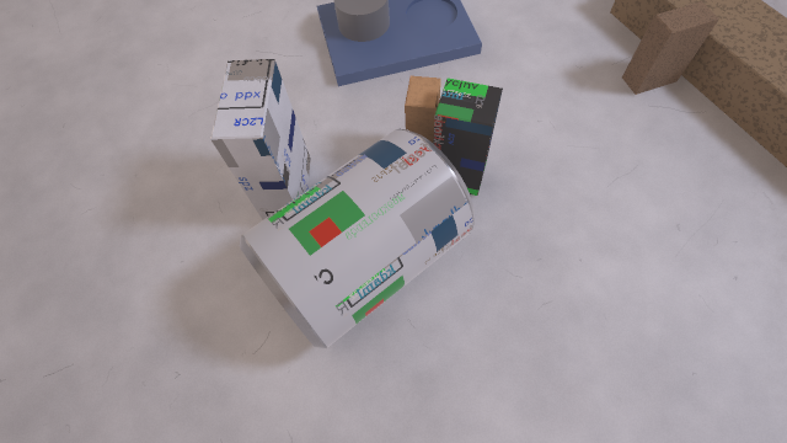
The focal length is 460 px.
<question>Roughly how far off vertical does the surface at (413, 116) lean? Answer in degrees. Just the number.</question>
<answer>0</answer>
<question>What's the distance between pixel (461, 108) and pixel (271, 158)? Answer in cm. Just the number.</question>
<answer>10.4</answer>
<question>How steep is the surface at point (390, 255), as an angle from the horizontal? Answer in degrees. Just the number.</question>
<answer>52</answer>
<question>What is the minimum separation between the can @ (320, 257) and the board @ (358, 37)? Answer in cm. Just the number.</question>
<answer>9.6</answer>
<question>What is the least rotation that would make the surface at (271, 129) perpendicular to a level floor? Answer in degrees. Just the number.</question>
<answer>0</answer>
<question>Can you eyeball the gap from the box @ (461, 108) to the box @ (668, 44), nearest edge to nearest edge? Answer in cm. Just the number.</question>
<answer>12.7</answer>
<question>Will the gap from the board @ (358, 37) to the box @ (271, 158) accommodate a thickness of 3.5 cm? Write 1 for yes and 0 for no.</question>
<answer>1</answer>
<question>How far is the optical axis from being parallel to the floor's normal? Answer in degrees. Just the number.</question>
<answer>28</answer>
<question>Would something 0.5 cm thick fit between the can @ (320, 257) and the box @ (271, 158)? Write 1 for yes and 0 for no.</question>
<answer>1</answer>
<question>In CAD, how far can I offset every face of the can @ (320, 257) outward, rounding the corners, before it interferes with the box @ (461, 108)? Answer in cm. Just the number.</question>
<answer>1.2</answer>
